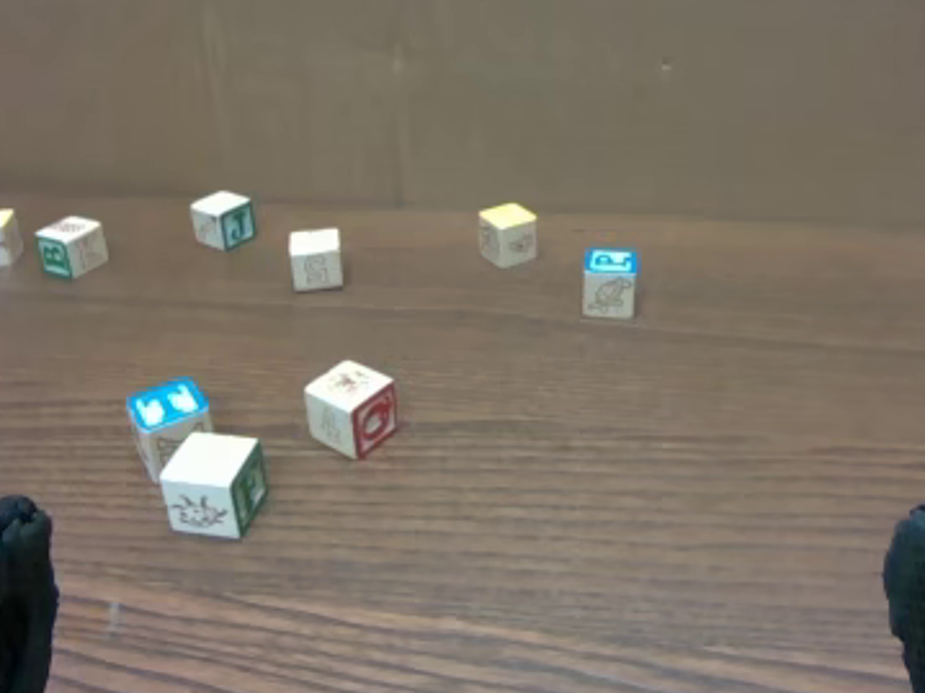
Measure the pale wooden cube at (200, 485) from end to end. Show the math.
Actual size ≈ 4.3 cm
Opposite edges: (161, 485), (266, 485)
Size in pixels = 266 - 161 = 105 px
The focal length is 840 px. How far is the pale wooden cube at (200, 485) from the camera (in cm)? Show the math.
Distance = focal length × actual size / size in pixels = 840 × 4.3 / 105 = 34.4 cm
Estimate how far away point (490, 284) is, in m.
0.54
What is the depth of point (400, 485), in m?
0.37
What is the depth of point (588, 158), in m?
0.62
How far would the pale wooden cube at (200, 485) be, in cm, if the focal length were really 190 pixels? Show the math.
Distance = focal length × actual size / size in pixels = 190 × 4.3 / 105 = 7.8 cm
